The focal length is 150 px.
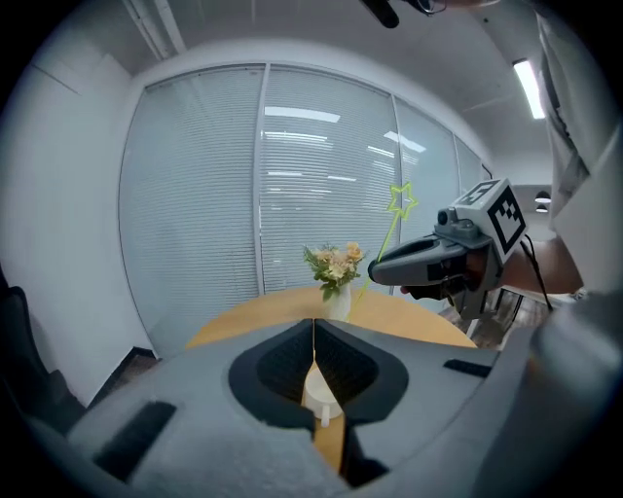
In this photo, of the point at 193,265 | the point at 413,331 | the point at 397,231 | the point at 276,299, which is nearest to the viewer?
the point at 413,331

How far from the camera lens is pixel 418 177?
1.050m

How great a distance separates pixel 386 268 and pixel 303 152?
0.923m

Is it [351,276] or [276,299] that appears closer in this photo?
[351,276]

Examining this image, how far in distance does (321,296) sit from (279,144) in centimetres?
91.6

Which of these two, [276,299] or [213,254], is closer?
[276,299]

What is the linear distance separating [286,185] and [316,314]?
28.43 inches

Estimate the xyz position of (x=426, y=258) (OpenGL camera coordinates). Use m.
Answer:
(0.113, -0.010, -0.123)

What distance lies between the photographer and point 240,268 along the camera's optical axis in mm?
868

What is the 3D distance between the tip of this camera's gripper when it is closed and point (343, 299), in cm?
36.2

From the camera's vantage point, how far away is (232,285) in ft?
2.854

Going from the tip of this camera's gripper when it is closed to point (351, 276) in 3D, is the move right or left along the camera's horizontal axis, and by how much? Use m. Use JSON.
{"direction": "right", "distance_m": 0.108}

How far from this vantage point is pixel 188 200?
714mm

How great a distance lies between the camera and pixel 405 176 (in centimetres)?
101.3

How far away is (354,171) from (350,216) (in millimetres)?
312

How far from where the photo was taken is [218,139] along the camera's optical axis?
69.3 cm

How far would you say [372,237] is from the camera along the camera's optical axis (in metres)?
1.022

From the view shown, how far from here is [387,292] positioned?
3.802ft

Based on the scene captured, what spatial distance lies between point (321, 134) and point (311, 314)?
3.448 ft

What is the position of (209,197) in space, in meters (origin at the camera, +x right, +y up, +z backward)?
(-0.606, 0.297, -0.748)

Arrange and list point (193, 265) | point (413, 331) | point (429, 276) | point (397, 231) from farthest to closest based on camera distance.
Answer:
point (397, 231) > point (193, 265) > point (413, 331) > point (429, 276)

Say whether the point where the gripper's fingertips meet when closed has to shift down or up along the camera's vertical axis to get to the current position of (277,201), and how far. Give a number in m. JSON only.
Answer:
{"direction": "up", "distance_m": 0.327}

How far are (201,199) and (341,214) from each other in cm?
88.1

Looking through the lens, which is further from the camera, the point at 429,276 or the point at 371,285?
the point at 371,285

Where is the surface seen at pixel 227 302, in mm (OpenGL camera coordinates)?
(-569, -367, -879)

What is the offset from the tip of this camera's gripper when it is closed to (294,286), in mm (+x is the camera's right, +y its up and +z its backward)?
(-123, -205, -845)

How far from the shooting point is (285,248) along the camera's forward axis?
89.8cm
